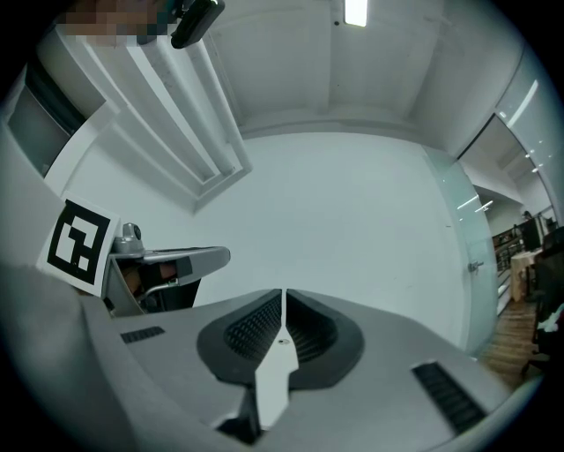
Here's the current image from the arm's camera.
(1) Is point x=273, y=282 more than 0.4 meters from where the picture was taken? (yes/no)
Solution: Yes.
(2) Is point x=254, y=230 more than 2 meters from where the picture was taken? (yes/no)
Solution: No.
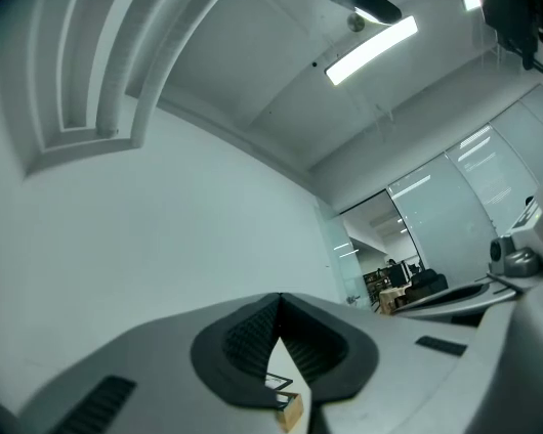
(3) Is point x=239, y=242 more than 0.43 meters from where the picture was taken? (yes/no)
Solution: Yes.
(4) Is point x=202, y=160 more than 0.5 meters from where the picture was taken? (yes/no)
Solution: Yes.
